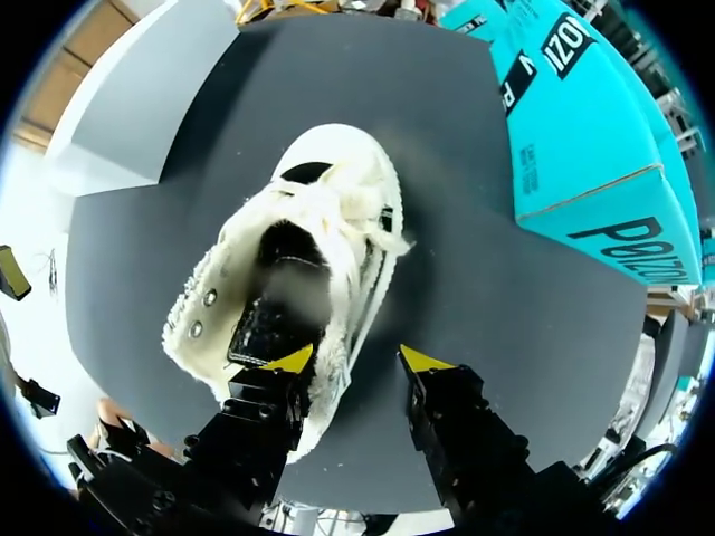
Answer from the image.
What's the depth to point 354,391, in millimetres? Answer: ~178 mm
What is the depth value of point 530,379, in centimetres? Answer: ~17.4 cm
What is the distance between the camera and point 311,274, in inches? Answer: ~4.6 in
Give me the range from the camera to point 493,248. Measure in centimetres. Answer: ~18.1 cm
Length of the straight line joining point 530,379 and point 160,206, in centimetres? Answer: ~43.9 cm
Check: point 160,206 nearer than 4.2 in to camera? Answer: no
